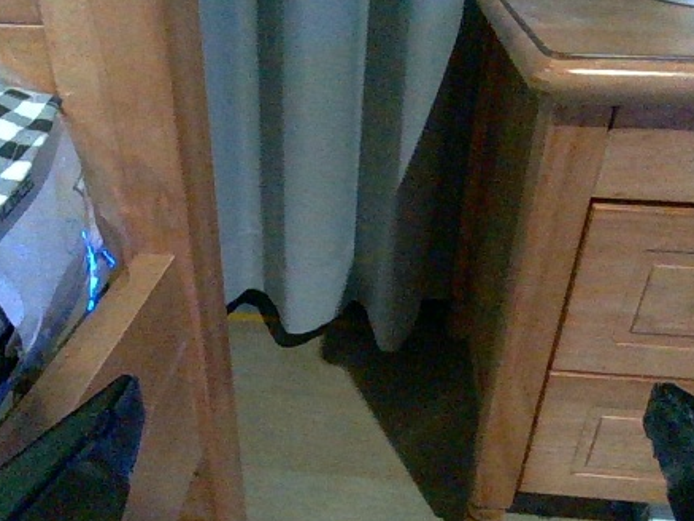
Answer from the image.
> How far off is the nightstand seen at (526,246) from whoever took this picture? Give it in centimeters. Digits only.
42.9
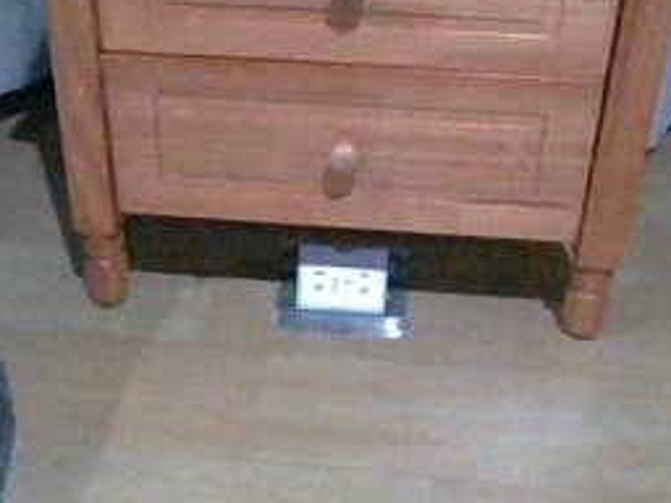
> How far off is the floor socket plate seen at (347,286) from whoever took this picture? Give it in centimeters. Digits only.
94.0
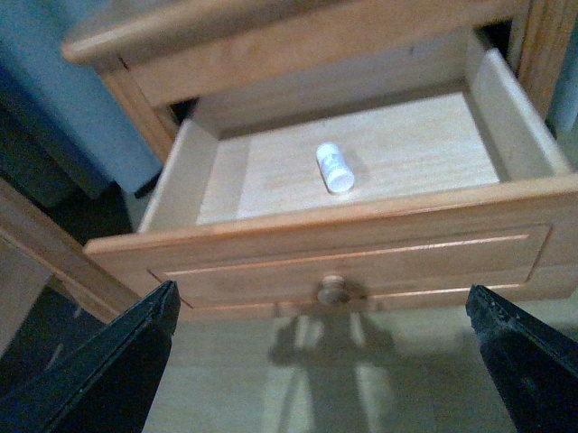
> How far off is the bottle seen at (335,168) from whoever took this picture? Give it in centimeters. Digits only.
38.0
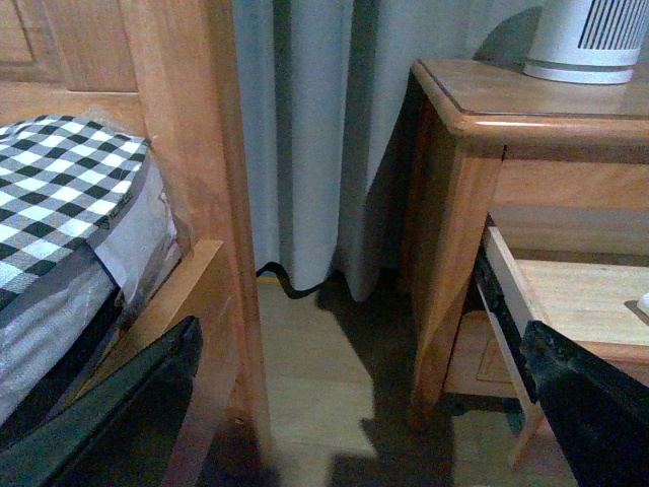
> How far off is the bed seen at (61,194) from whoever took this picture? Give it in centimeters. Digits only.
23.4
